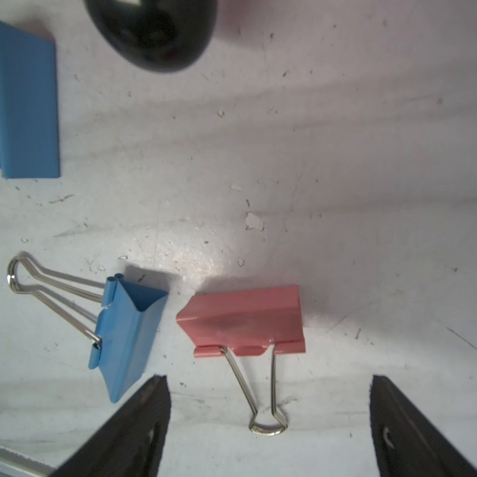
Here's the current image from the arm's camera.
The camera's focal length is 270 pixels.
If objects were handed over in order from the top of the image to the bottom, which of the blue clip seen at (132, 302) or the black knob would be handed over first?
Answer: the black knob
In the OpenGL convention, where the camera looks down the negative z axis, which object has a z value nearer to zero, the salmon-pink binder clip seen at (237, 322) or the black knob?
Answer: the black knob
Seen from the reverse side of a transparent slide of this photo, which side of the black knob is the salmon-pink binder clip seen at (237, 322) on: left or right?
Answer: left
With x increasing rightward in the image, would sorting the list [the salmon-pink binder clip seen at (237, 322), the black knob] by descending x leave it unchanged?
Answer: yes
If the image is read out row by row starting from the top, is the blue clip seen at (132, 302) reached before the black knob?
Answer: no
